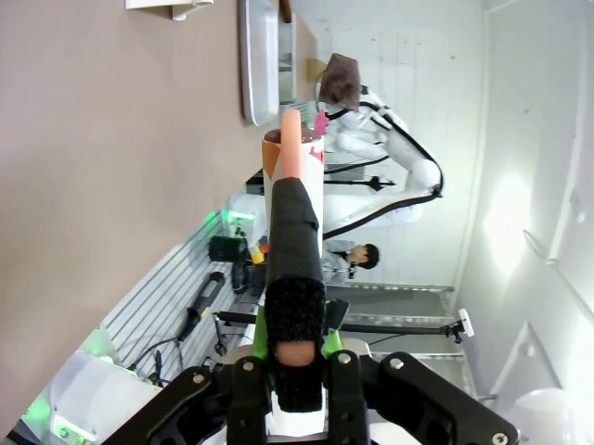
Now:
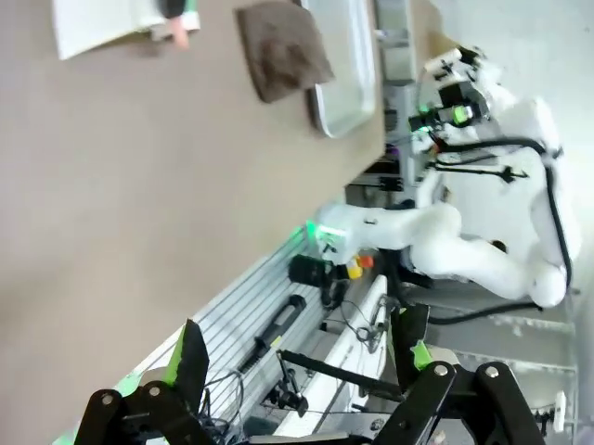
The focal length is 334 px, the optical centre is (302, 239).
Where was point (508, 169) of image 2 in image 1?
[375, 179]
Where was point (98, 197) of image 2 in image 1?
[128, 120]
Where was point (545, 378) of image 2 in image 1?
[435, 364]
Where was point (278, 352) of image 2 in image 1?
[215, 314]
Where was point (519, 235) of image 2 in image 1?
[389, 242]
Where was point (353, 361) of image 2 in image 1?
hidden
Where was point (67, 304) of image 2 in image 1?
[97, 203]
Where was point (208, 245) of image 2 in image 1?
[183, 187]
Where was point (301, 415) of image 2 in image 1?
hidden
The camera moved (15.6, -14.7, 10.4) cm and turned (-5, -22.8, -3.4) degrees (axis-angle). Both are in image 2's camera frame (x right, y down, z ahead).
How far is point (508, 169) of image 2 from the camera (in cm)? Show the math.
Same point in image 1: (375, 179)
Lens distortion: too large to triangulate
Estimated depth ≈ 210.2 cm
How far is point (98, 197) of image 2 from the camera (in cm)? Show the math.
Same point in image 1: (128, 120)
Lens distortion: too large to triangulate
Estimated depth ≈ 29.9 cm
